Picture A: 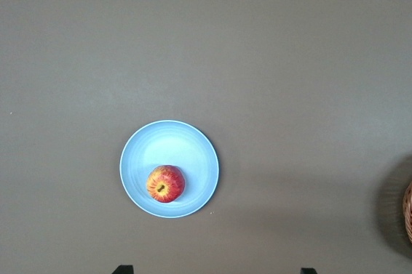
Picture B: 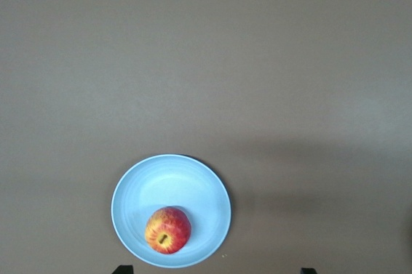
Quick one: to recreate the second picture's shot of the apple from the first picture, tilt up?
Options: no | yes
yes

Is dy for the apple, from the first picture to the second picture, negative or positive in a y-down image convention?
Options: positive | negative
positive

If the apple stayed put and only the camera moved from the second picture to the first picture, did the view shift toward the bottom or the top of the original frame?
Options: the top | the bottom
the bottom

